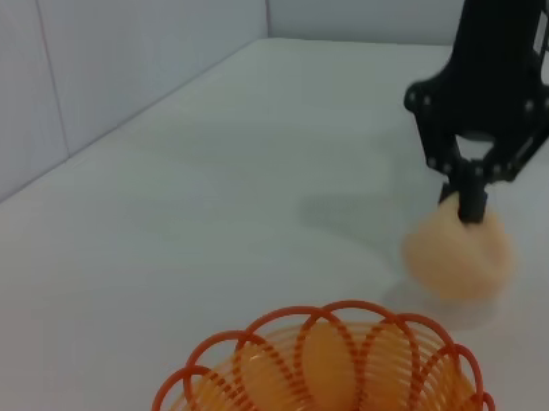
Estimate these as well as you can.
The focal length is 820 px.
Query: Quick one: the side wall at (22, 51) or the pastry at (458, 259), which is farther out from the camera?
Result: side wall
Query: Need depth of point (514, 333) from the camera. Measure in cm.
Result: 43.4
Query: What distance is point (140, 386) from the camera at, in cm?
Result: 41.3
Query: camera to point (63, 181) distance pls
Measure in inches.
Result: 25.0
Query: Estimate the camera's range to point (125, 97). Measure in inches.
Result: 28.8
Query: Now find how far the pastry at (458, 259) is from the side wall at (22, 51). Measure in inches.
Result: 14.2
